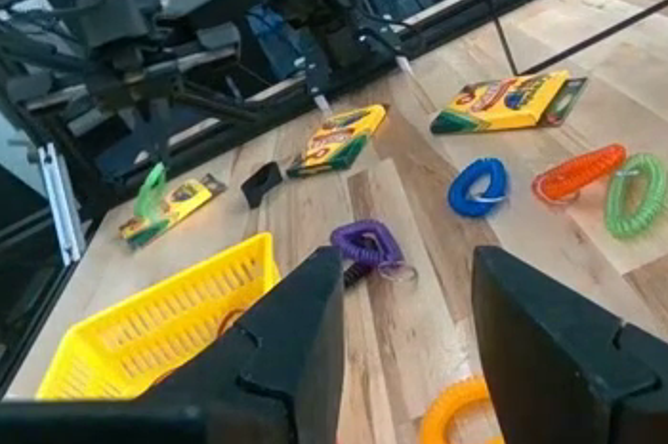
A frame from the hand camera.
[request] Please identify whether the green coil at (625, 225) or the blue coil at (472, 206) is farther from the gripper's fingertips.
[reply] the blue coil
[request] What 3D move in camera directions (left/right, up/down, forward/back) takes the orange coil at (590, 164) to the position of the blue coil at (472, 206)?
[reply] left: 0.068 metres, down: 0.028 metres, forward: 0.028 metres
